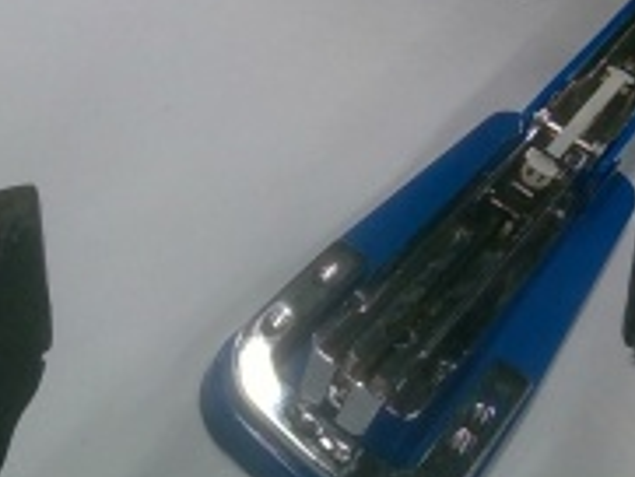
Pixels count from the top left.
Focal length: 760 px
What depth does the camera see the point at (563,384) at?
About 18.9 centimeters from the camera.
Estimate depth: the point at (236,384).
About 15.5 centimeters from the camera.
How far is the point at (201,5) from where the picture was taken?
The camera is 25.2 centimeters from the point at (201,5).
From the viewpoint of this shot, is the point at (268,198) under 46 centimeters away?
yes
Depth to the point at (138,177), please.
It's about 20.0 centimeters away.
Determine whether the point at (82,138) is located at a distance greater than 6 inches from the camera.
yes
